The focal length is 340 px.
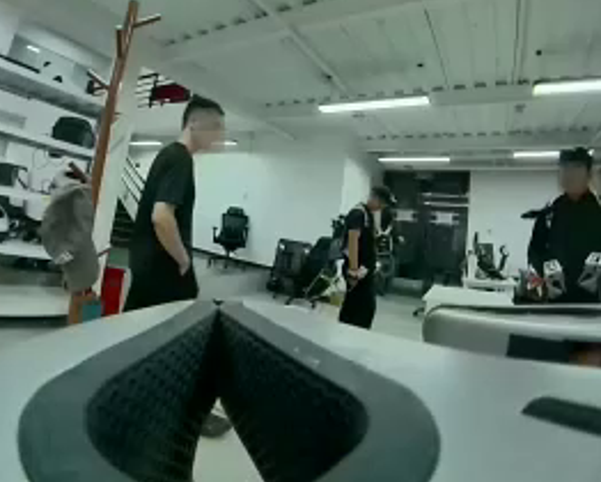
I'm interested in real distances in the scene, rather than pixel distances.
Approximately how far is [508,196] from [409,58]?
4.343 m

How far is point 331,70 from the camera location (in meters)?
3.505

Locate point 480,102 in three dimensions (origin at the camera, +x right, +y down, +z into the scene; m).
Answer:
(2.102, -1.425, 3.676)

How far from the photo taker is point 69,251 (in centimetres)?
72.1

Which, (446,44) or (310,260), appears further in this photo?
(310,260)

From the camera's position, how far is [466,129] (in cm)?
513.9

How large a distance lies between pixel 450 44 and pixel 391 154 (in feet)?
10.741

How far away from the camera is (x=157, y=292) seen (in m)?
1.531

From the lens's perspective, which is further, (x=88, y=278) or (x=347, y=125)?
(x=347, y=125)

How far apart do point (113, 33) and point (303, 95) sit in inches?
102.64

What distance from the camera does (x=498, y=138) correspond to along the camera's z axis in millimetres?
5240

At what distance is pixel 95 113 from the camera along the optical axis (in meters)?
2.509

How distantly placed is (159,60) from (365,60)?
219.6 centimetres

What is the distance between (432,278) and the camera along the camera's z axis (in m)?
6.917

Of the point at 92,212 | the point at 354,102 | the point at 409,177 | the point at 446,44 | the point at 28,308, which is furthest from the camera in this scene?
the point at 409,177

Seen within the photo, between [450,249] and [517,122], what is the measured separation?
9.183ft

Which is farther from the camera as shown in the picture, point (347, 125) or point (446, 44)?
point (347, 125)

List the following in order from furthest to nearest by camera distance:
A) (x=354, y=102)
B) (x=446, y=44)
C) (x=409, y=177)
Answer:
(x=409, y=177), (x=354, y=102), (x=446, y=44)

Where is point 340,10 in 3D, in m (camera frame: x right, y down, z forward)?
(0.385, -1.666, 2.241)

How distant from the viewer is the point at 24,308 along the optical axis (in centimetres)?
205.8

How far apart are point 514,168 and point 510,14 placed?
4.633 meters

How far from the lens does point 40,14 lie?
189.5cm

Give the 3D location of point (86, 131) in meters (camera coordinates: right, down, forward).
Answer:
(-1.623, -0.775, 2.205)
